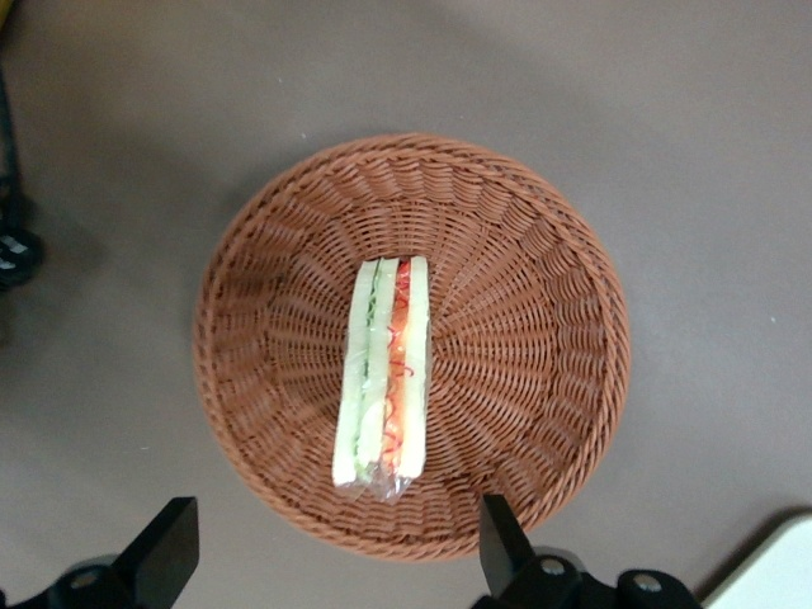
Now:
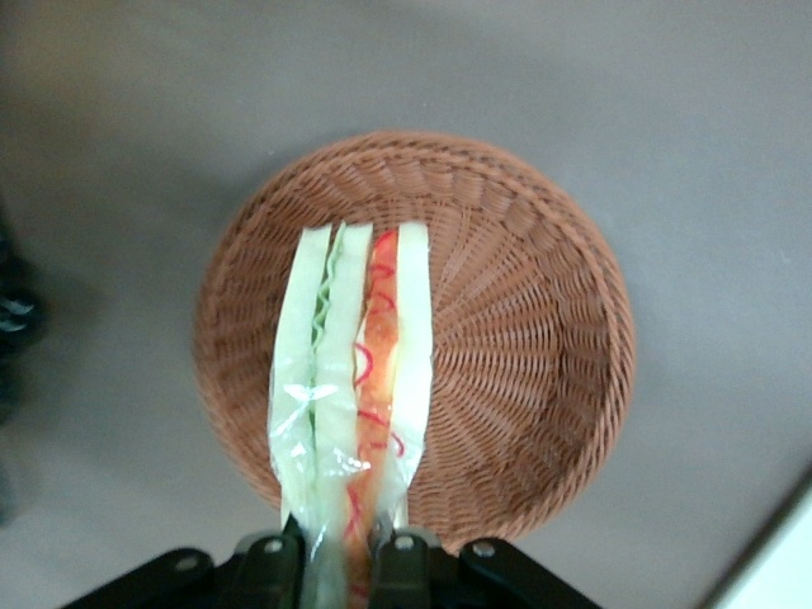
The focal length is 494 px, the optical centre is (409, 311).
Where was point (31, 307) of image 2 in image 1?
[26, 247]
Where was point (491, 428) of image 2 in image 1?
[476, 438]
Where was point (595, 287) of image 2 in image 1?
[600, 316]
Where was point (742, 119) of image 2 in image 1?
[754, 182]
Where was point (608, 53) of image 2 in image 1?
[642, 99]
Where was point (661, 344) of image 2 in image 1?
[648, 381]
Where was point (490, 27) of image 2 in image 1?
[536, 54]
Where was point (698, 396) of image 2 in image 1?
[674, 436]
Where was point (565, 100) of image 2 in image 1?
[595, 136]
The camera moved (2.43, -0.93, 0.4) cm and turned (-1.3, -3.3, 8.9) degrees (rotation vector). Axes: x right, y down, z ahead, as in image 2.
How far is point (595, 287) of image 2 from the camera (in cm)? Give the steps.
In image 1: (600, 316)
Lens distortion: small
Without the rotation = (600, 316) rotated by (1.3, 3.3, -8.9) degrees = (631, 272)
Parallax in x = 631 − 595 = 36 px
Pixels from centre = 631 − 409 = 222 px
Depth = (focal length × move right − pixels from centre × move ahead) / parallax = (494 × 2.43 − 222 × 0.4) / 36 = (1200.42 − 88.8) / 36 = 1111.62 / 36 = 30.9 cm
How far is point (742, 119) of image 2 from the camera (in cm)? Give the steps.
In image 1: (754, 182)
Lens distortion: small
Without the rotation = (754, 182) rotated by (1.3, 3.3, -8.9) degrees = (774, 107)
Parallax in x = 774 − 742 = 32 px
Pixels from centre = 774 − 409 = 365 px
Depth = (focal length × move right − pixels from centre × move ahead) / parallax = (494 × 2.43 − 365 × 0.4) / 32 = (1200.42 − 146) / 32 = 1054.42 / 32 = 33.0 cm
